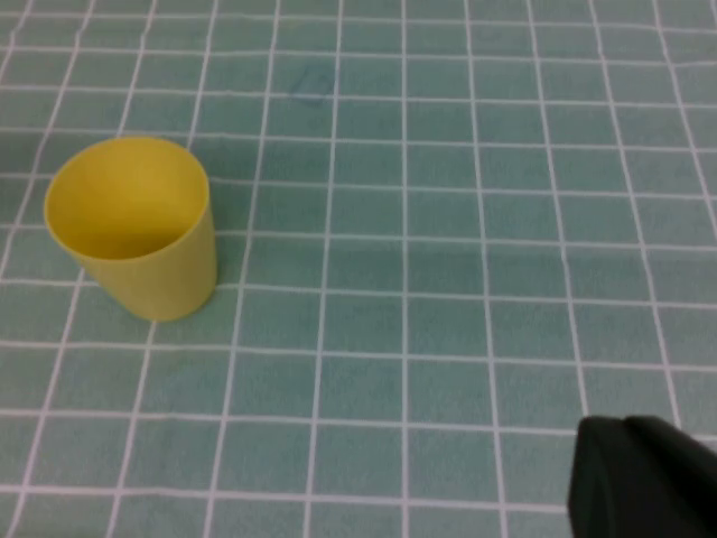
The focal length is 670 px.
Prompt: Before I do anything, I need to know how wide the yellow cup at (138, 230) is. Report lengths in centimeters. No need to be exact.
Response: From the image, the width of the yellow cup at (138, 230) is estimated at 10 centimeters.

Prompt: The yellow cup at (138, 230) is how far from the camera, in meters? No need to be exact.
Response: The camera is separated from the yellow cup at (138, 230) by 0.40 meters.

